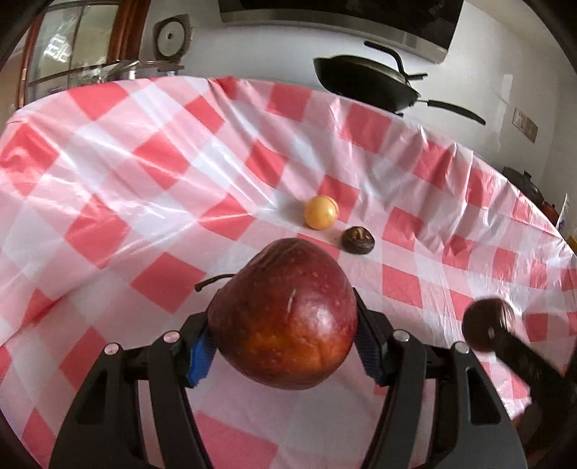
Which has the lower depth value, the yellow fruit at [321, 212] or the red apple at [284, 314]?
the red apple
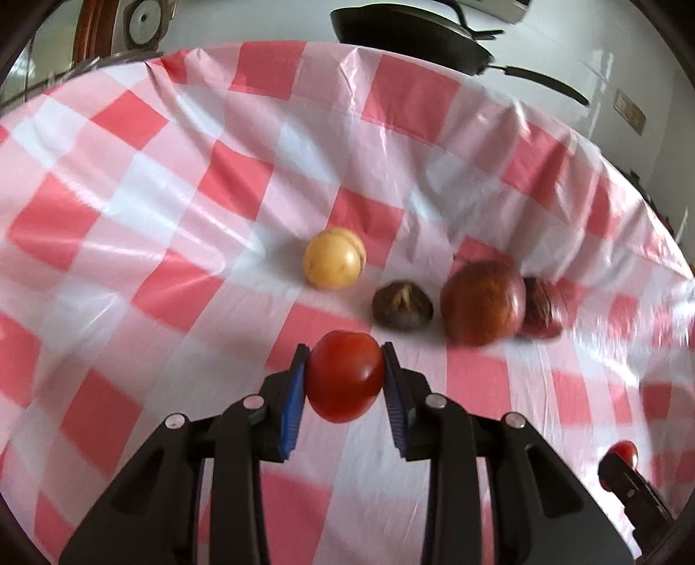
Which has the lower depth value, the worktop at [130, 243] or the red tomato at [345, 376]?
the red tomato
